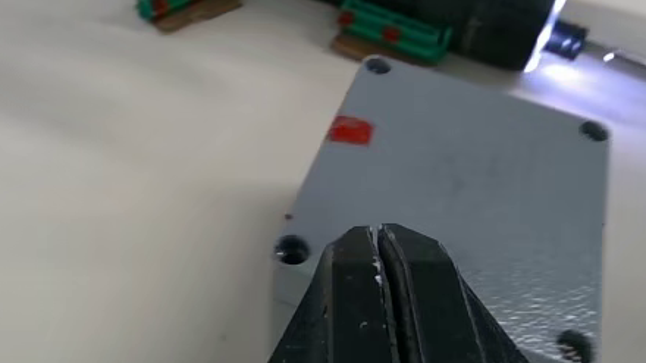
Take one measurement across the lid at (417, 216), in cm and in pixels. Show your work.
Real size ≈ 7.0 cm
Endpoints: (299, 188), (603, 262)
Size in the image = √((603 - 299)² + (262 - 188)²) = 313 px
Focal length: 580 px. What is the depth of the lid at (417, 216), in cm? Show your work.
Distance from the camera = focal length · real size / size in the image = 580 · 7.0 / 313 = 13.0 cm
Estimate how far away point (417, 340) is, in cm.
6.4
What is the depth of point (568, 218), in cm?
13.3
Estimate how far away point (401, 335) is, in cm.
6.7
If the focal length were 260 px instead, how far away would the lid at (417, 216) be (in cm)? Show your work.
Distance from the camera = focal length · real size / size in the image = 260 · 7.0 / 313 = 5.8 cm
